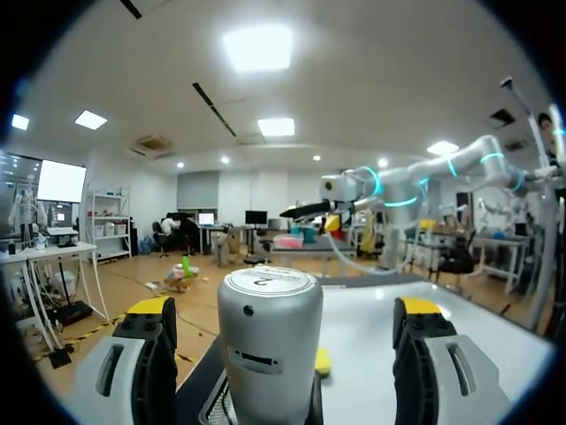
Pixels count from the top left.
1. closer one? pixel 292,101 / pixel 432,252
pixel 432,252
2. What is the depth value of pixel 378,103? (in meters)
2.09 m
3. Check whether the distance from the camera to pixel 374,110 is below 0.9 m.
nope
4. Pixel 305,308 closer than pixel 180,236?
yep
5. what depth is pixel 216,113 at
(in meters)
2.46 m
